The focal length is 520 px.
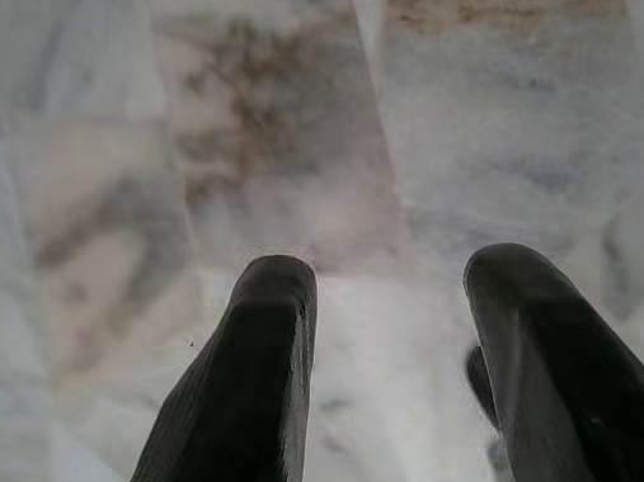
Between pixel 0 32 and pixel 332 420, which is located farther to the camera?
pixel 0 32

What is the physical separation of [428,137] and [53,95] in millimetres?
658

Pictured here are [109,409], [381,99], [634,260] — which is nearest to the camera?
[634,260]

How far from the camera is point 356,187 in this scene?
0.692 m

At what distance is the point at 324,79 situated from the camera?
71.4 centimetres

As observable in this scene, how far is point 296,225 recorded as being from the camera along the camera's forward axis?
72.1 cm

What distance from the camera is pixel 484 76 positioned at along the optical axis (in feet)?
2.104

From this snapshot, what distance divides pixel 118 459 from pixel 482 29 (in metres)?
0.846

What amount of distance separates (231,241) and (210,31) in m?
0.327

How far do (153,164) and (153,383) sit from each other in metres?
0.344

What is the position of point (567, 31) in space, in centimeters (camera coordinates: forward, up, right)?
(61.1, 25.9, 30.1)

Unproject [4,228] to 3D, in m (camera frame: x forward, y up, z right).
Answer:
(0.934, 0.021, -0.552)

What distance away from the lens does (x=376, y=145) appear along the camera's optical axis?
2.246ft

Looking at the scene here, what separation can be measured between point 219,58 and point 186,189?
7.99 inches

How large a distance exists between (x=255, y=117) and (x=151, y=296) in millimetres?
322

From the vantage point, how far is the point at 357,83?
2.286 feet

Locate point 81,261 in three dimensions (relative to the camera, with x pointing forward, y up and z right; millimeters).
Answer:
(875, -35, -394)

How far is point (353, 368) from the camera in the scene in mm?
693

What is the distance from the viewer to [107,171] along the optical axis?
86.5 cm

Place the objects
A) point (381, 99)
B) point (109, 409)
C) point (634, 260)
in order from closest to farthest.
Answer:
point (634, 260)
point (381, 99)
point (109, 409)

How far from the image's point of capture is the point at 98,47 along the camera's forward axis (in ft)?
2.915

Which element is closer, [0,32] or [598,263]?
[598,263]

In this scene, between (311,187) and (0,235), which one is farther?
(0,235)
